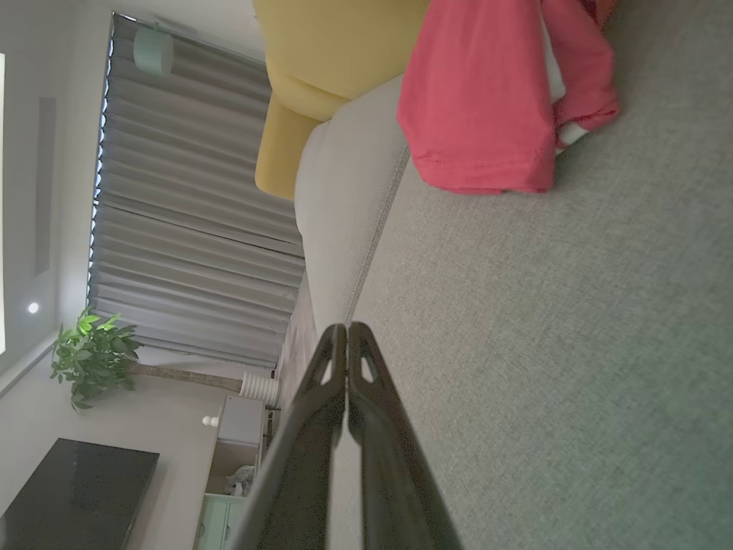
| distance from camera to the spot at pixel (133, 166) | 332.9 centimeters |
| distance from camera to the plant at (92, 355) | 292.2 centimeters |
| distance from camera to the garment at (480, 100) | 19.2 centimeters |
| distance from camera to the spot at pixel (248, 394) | 330.5 centimeters |
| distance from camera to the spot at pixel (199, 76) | 321.2 centimeters |
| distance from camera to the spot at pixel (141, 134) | 326.4 centimeters |
